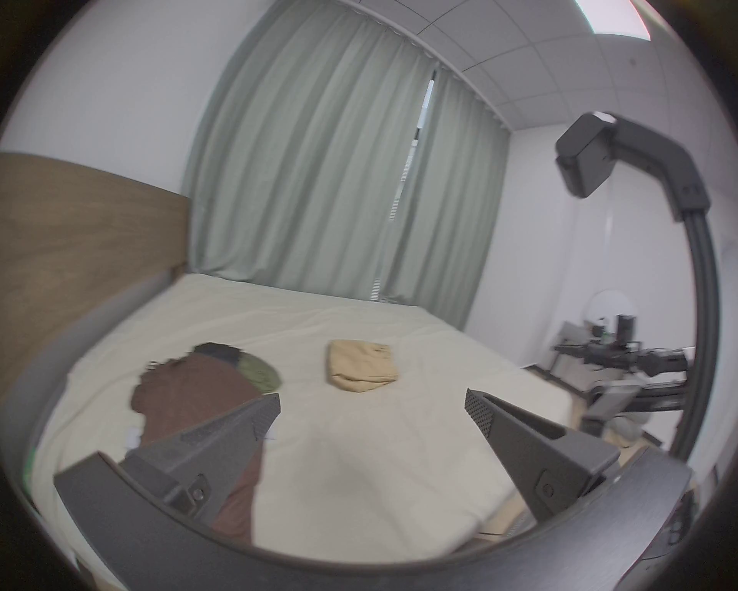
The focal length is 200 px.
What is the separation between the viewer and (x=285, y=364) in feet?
1.91

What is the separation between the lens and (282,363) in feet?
1.92

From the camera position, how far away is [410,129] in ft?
4.44

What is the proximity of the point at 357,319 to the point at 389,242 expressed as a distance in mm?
778

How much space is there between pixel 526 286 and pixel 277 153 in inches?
99.30

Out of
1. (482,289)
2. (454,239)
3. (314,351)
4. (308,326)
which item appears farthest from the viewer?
(482,289)

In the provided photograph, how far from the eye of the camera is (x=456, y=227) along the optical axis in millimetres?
1855

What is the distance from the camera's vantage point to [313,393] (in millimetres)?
503

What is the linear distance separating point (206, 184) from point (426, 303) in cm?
208.9

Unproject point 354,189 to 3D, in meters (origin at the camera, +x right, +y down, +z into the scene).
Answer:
(-0.108, -0.781, 1.352)

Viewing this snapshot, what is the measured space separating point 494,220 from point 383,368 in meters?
2.31

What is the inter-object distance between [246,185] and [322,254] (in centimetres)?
70.5

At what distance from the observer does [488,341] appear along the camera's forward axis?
205.4cm

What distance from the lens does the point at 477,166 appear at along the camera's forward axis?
5.672 feet

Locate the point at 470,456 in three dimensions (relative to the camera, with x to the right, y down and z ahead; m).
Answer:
(0.255, 0.404, 0.380)

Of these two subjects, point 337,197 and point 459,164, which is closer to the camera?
point 337,197

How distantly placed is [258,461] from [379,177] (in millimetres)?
1685

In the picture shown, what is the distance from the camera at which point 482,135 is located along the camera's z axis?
1642 mm

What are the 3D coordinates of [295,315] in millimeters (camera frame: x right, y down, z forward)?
(-374, 98, 971)

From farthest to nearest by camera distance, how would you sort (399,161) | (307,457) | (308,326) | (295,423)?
(399,161) > (308,326) > (295,423) > (307,457)

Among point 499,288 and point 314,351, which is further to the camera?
point 499,288

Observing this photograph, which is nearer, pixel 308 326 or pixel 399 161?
pixel 308 326

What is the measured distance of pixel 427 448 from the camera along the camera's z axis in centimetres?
40.1
